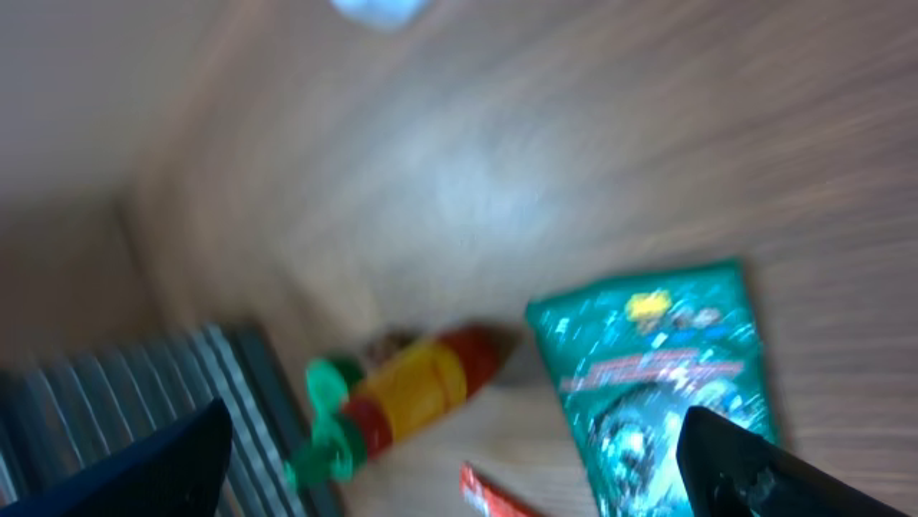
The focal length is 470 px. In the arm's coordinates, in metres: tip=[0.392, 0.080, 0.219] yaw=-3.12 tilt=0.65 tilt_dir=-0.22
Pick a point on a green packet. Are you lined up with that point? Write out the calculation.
Green packet: at (649, 336)
Spot straight below the gripper: (690, 231)
Error right in the image: about -0.012 m
Error up in the image: about -0.066 m
Image right, in the arm's axes = (cos(yaw), sin(yaw)) = (cos(-3.12), sin(-3.12)) = (-1.000, -0.022)
Image up, in the arm's axes = (-sin(yaw), cos(yaw)) = (0.022, -1.000)
Move = error right * image right + error up * image up = -0.012 * (-1.000, -0.022) + (-0.066) * (0.022, -1.000) = (0.011, 0.066) m
New position = tip + move = (0.392, 0.080) + (0.011, 0.066) = (0.403, 0.146) m
Distance to move = sqrt(0.011^2 + 0.066^2) = 0.067 m
Lined up (within 0.02 m)? 0.067 >= 0.02, so no
